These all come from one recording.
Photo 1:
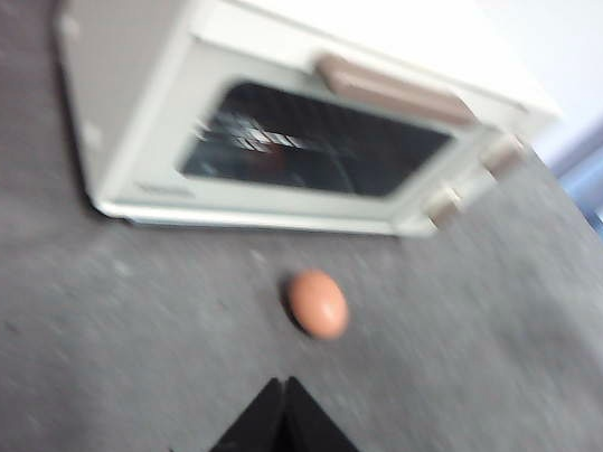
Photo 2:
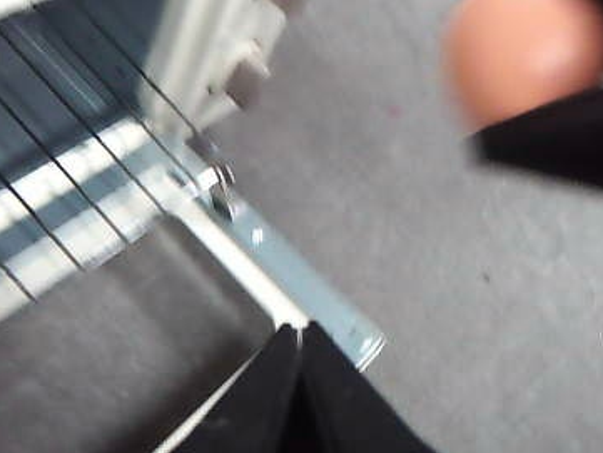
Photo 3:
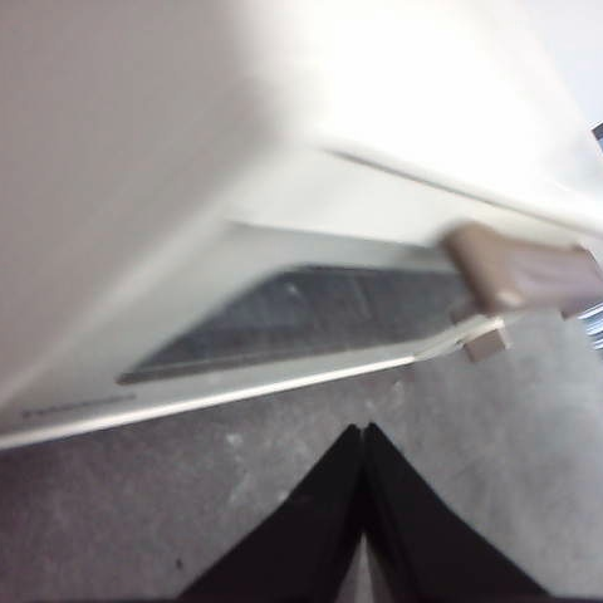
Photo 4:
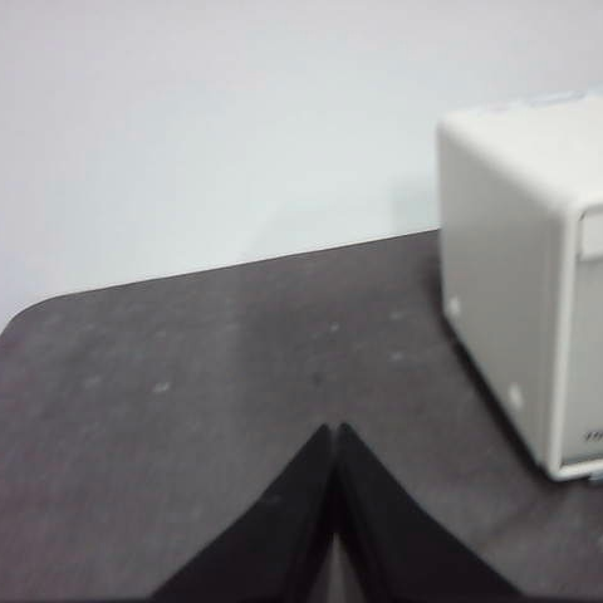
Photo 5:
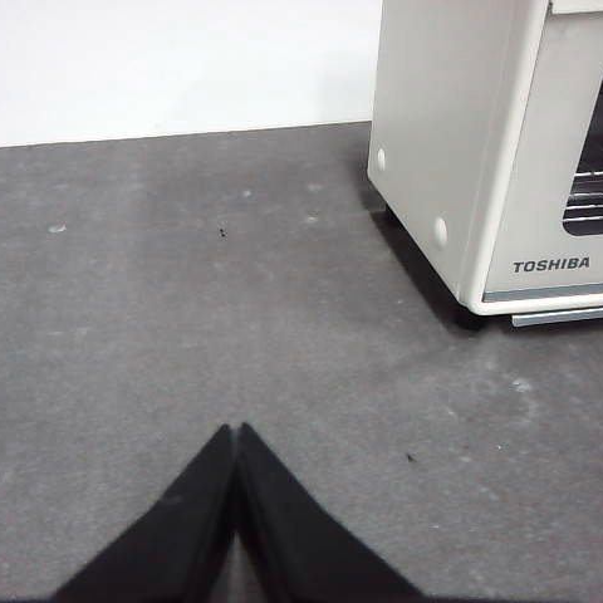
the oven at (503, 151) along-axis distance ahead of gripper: 16.9 cm.
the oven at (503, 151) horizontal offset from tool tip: 12.2 cm to the right.
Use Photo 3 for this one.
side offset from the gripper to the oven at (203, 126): 2.8 cm to the left.
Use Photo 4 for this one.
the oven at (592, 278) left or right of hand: Right.
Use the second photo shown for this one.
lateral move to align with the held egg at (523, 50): 5.3 cm to the right.
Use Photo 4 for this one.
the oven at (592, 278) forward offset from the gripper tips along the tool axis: 15.9 cm.
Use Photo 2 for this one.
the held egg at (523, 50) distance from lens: 18.3 cm.
